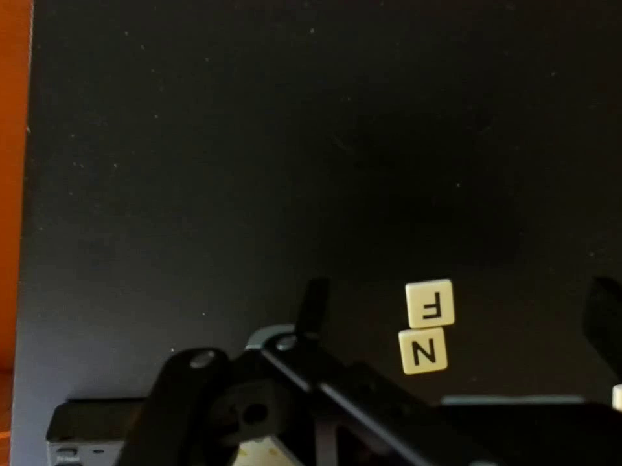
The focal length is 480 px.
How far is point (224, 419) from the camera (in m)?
0.109
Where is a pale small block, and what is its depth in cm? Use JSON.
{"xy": [422, 342], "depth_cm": 20.3}
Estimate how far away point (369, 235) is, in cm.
19.3
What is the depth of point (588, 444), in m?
0.084
